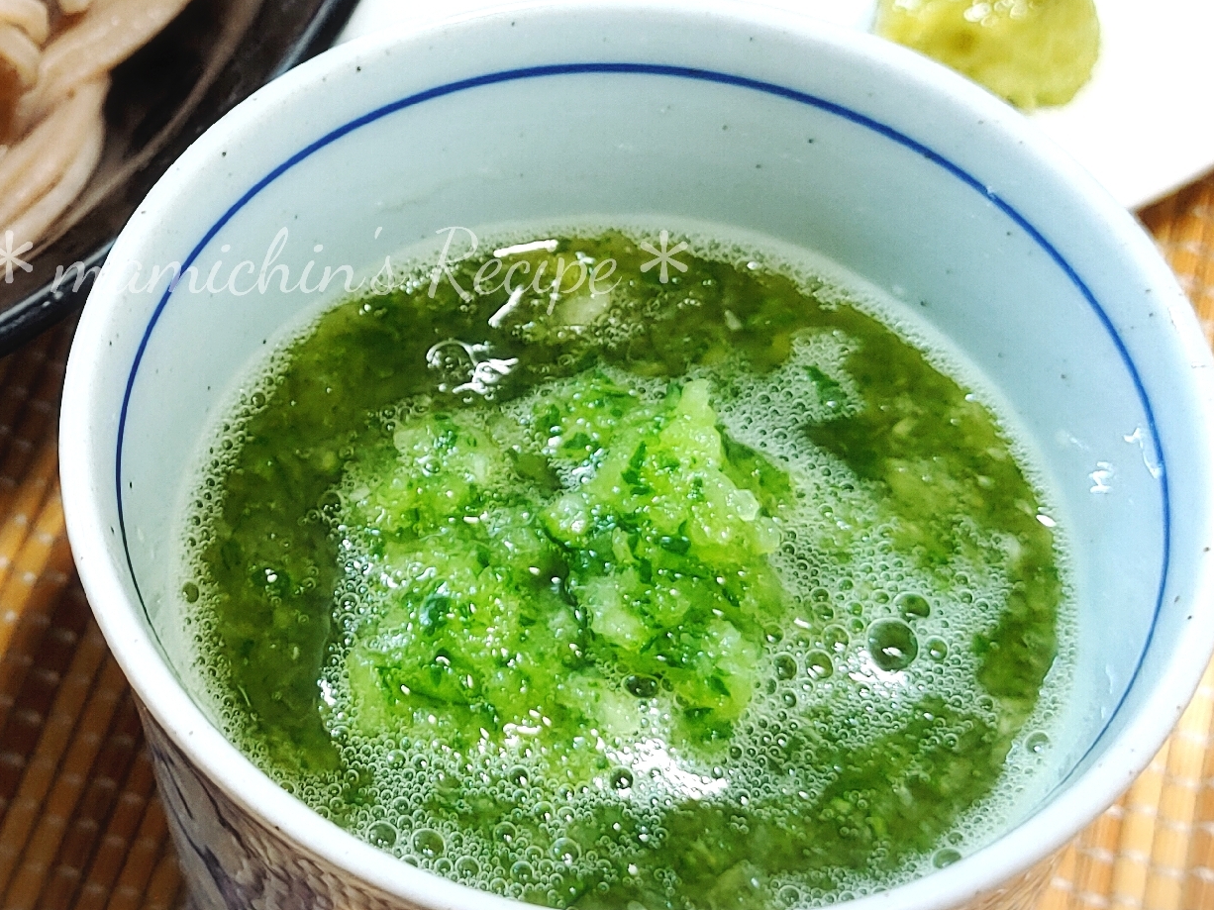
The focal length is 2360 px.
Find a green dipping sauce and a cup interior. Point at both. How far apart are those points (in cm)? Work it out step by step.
Green dipping sauce: pixel (632, 581), depth ≈ 16.9 cm
Cup interior: pixel (685, 169), depth ≈ 18.7 cm
Offset in the image plane ≈ 3.1 cm
Depth offset = 18.7 − 16.9 = 1.8 cm
Total distance = √(offset in the image plane² + depth offset²) = √(3.1² + 1.8²) = 3.6 cm
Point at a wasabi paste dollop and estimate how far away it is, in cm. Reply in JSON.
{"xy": [994, 7], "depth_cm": 23.9}
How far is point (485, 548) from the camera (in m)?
0.173
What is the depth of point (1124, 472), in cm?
16.7
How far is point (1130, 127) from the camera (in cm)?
23.7
